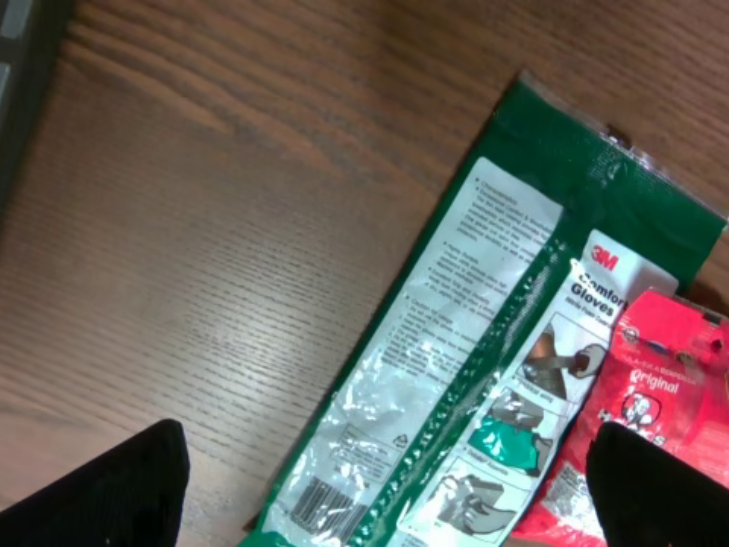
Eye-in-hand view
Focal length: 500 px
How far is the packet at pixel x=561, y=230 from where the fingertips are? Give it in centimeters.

18.8 cm

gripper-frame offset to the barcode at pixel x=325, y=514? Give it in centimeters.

3.3 cm left, 17.3 cm down, 12.0 cm forward

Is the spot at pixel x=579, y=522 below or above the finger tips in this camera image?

Below

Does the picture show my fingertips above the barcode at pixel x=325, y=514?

Yes

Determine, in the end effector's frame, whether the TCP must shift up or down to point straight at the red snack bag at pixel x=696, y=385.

Down

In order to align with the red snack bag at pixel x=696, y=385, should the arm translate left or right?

Right

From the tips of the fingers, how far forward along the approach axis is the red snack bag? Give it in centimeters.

12.9 cm

